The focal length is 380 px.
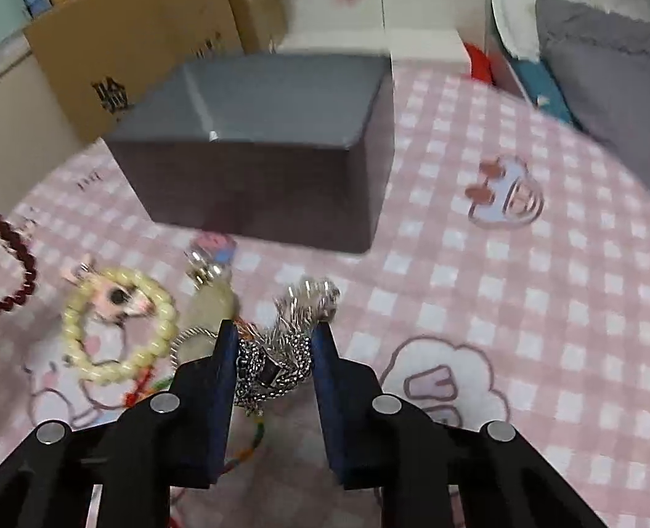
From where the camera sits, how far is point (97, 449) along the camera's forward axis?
0.209ft

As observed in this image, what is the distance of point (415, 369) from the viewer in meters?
0.15

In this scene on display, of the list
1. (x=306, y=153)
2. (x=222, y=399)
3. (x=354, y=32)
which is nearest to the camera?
(x=222, y=399)

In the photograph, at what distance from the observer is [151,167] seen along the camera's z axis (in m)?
0.18

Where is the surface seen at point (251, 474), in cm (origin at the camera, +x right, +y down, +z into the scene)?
(-2.6, 8.3, 13.1)

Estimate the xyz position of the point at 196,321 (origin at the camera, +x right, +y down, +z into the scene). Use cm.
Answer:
(-5.8, 2.7, 16.5)

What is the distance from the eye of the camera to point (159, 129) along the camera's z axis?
6.56 inches

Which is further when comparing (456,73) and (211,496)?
(456,73)

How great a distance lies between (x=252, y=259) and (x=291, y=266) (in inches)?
0.84

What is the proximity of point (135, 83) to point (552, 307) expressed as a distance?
88.3 cm

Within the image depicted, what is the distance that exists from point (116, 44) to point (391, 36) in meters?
0.87

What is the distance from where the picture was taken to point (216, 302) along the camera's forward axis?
0.17 meters

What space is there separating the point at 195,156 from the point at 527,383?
0.582 feet

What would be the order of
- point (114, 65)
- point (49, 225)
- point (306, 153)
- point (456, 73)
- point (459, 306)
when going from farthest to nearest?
point (456, 73)
point (114, 65)
point (49, 225)
point (459, 306)
point (306, 153)

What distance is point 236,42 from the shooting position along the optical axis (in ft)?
2.92

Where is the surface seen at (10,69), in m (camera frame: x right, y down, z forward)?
(-0.768, -0.479, 0.613)

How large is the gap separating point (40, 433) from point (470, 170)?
236 mm

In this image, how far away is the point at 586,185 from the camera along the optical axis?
0.20 meters

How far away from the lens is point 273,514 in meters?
0.12

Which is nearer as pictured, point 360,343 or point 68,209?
point 360,343

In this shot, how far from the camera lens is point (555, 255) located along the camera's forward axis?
17.4 centimetres

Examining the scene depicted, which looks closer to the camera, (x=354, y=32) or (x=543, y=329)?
(x=543, y=329)

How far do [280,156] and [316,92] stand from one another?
45 mm
